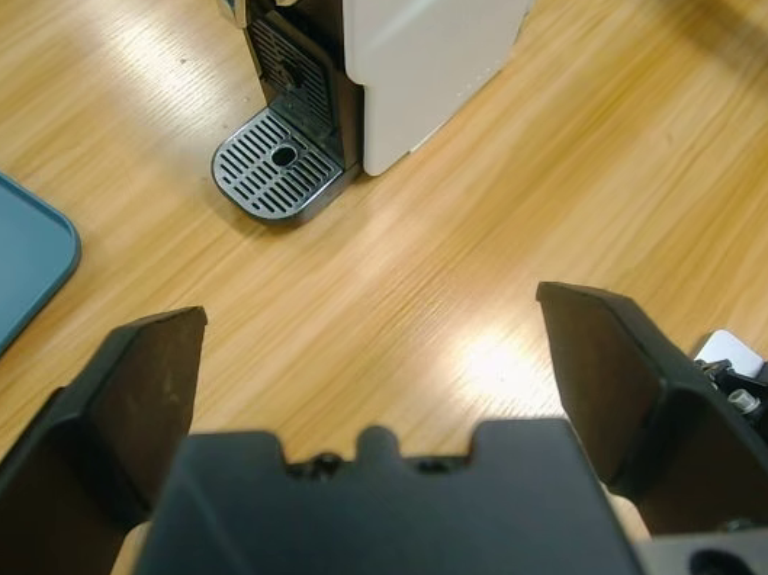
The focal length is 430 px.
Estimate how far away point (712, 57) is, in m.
0.396
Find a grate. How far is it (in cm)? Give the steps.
Position in the image: (273, 173)
Opposite edges: (236, 134), (307, 205)
Size in pixels = sqrt((307 - 236)^2 + (205 - 134)^2) = 100 px
Actual size ≈ 7.9 cm
Distance from the camera = focal length * actual size / size in pixels = 430 * 7.9 / 100 = 34.0 cm
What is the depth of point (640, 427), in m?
0.081
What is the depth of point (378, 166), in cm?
33.3
